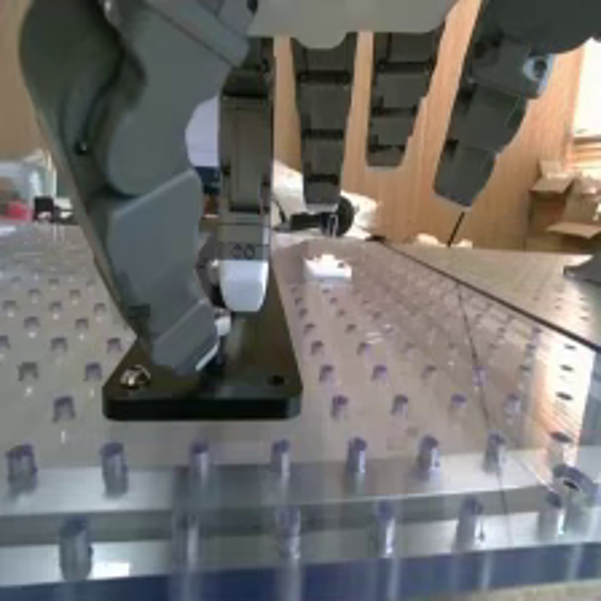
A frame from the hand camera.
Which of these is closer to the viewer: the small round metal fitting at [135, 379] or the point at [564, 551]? point at [564, 551]
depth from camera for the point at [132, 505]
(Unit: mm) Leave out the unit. 94
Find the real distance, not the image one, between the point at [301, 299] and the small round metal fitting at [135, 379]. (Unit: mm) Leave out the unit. 152
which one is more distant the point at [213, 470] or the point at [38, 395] point at [38, 395]
